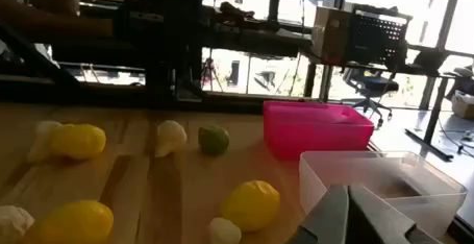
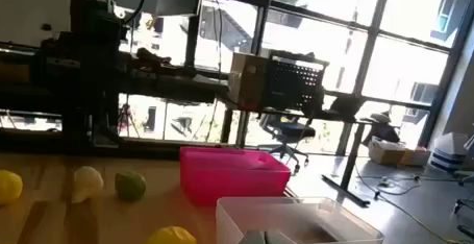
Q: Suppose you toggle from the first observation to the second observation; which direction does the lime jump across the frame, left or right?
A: left
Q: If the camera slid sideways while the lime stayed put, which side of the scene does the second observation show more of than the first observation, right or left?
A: right
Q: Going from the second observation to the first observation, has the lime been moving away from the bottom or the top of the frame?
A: the bottom
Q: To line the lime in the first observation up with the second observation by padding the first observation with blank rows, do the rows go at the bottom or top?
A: top
